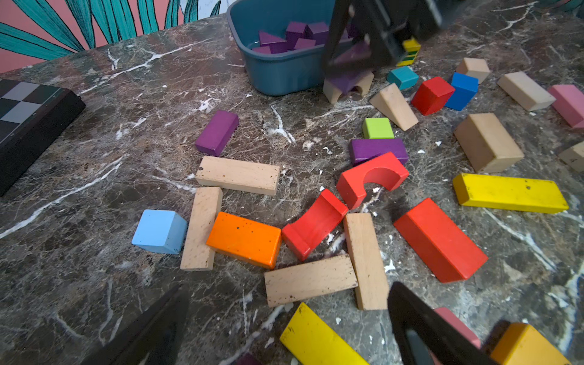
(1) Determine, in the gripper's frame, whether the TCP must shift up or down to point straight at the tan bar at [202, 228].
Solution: down
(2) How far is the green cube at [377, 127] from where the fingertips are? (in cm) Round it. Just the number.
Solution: 22
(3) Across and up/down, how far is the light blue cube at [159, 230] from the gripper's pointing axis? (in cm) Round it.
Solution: 11 left, 3 down
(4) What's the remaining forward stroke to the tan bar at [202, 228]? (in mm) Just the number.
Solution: 90
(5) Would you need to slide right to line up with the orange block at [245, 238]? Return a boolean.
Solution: false
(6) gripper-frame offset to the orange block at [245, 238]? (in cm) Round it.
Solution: 4 left, 3 down, 7 forward
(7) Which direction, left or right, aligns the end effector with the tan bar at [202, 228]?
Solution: left
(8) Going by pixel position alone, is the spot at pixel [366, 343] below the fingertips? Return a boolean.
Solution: true
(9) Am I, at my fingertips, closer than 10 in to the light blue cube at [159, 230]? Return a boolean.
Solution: true
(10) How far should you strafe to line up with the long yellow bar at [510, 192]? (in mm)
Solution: 224 right
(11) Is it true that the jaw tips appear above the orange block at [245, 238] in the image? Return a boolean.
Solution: false
